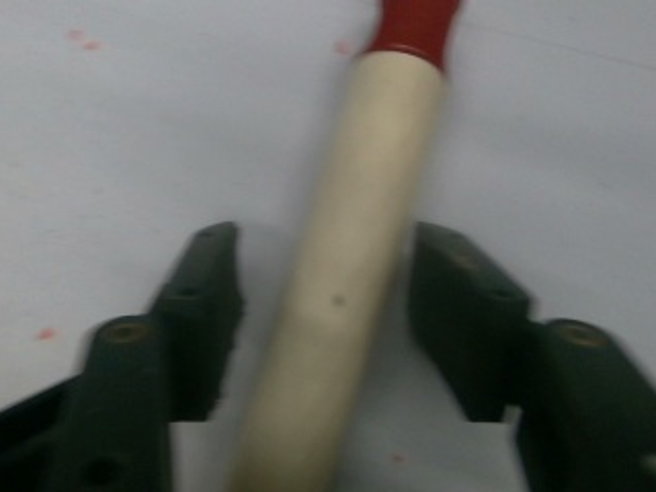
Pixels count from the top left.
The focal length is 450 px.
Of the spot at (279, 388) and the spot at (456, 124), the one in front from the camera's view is the spot at (279, 388).
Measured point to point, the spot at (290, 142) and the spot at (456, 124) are five centimetres apart.
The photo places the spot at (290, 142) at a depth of twelve centimetres.
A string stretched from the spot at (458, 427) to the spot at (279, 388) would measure four centimetres.
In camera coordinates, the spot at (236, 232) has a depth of ten centimetres.
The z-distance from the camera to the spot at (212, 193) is eleven centimetres.
